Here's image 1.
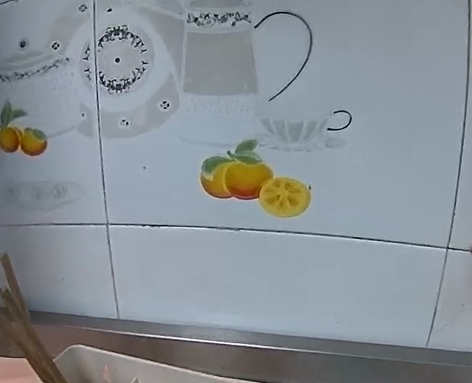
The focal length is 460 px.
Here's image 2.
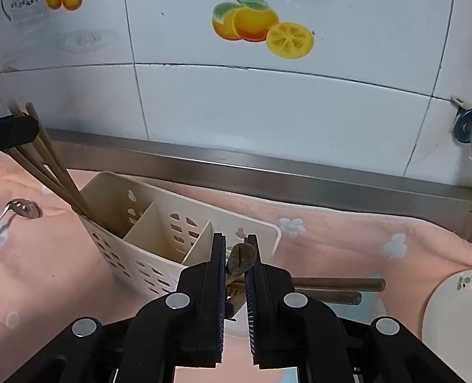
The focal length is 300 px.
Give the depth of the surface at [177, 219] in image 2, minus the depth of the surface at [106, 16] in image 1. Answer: -100 millimeters
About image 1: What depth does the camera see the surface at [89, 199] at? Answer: 443 millimeters
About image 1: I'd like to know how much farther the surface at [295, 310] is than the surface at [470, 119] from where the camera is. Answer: 74 millimeters
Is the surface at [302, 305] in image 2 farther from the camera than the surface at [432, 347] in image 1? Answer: nope
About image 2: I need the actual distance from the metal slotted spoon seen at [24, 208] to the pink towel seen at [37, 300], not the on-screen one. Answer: 167 millimeters
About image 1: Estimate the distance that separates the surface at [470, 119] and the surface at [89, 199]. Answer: 365 millimeters
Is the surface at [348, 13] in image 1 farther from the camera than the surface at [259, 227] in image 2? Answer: yep
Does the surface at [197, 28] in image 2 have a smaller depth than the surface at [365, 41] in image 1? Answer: yep
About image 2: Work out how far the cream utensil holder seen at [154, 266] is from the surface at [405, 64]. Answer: 296 millimeters
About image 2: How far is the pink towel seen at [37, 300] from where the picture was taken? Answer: 322 millimeters
